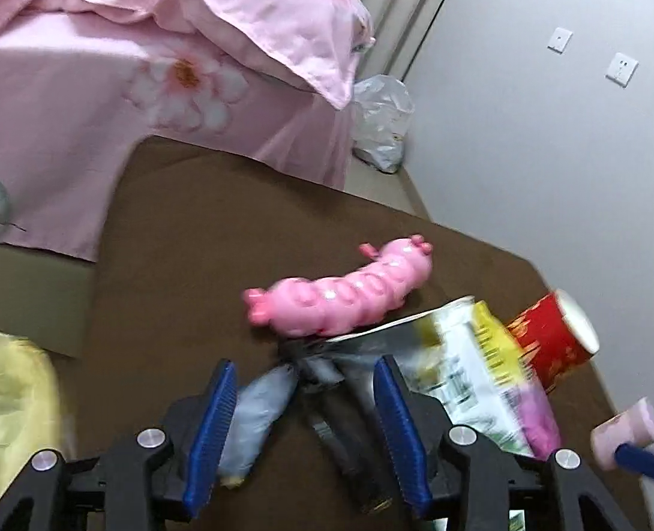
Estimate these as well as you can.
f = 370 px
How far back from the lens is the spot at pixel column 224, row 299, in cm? 18.3 centimeters
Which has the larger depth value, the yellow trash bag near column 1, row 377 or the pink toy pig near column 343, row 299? the pink toy pig
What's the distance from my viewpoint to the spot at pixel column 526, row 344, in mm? 198 millimeters
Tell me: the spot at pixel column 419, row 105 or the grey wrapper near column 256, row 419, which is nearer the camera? the grey wrapper near column 256, row 419
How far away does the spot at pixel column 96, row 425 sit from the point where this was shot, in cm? 11.0 centimeters
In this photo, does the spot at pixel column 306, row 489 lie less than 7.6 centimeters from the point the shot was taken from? no
